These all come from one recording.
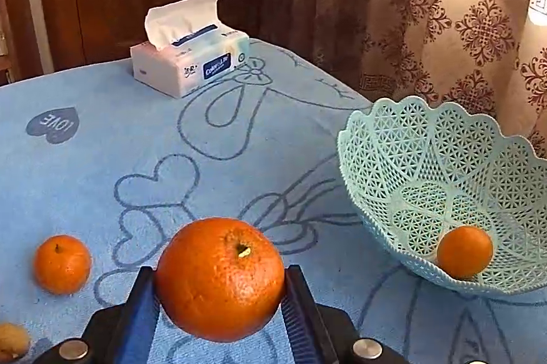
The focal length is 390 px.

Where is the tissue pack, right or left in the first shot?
left
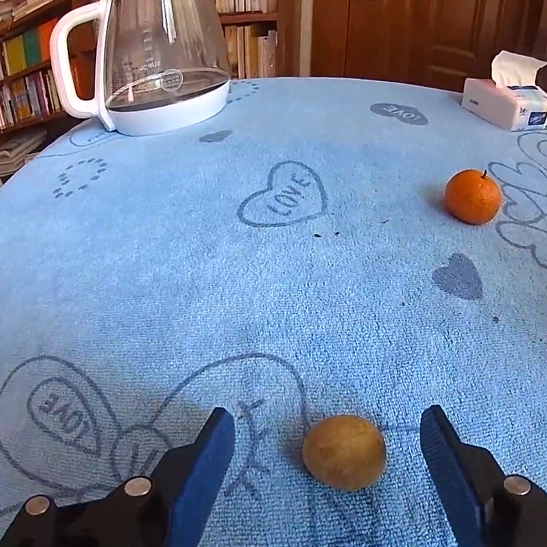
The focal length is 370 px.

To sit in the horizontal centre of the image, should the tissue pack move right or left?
left
